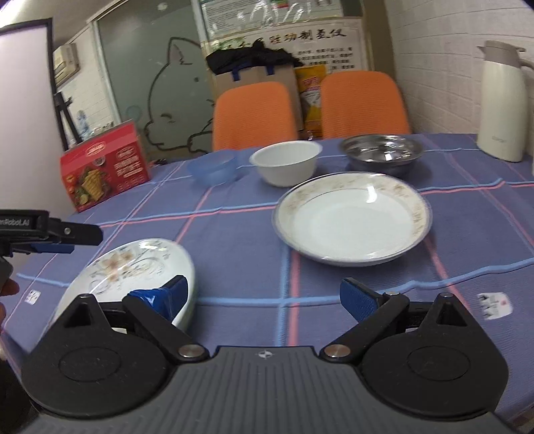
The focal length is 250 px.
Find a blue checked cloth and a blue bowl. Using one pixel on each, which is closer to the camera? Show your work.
Blue checked cloth: pixel (260, 294), depth ≈ 21.9 cm
Blue bowl: pixel (216, 168), depth ≈ 42.3 cm
Comparison: 21.9 < 42.3
Answer: blue checked cloth
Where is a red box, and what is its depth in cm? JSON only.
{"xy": [108, 165], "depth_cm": 50.6}
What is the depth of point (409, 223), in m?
0.237
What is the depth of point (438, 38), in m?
0.569
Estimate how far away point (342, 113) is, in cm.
89.8
